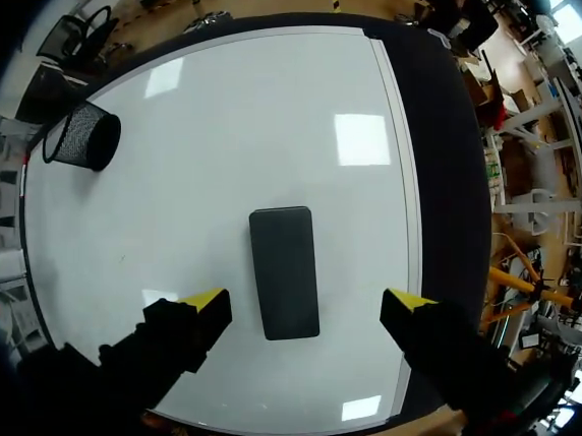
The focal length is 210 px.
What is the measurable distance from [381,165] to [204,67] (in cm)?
23.5

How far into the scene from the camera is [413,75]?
191 millimetres

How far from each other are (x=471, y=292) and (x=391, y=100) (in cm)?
26.5

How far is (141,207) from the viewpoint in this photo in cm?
20.1

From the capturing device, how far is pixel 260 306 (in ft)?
0.53

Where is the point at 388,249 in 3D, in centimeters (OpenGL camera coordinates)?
(9.5, -3.1, -19.4)

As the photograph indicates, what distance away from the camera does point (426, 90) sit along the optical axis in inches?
7.53

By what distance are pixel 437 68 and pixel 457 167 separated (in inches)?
5.84

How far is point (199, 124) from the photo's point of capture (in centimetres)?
19.8

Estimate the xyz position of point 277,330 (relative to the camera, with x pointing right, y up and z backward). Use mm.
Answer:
(-12, -94, -161)

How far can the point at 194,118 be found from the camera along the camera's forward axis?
19.8 centimetres

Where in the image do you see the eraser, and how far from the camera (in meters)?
(285, 271), 0.159 meters

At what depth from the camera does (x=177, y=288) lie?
201 mm

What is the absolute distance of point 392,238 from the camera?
194 millimetres

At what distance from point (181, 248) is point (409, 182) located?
0.24 m
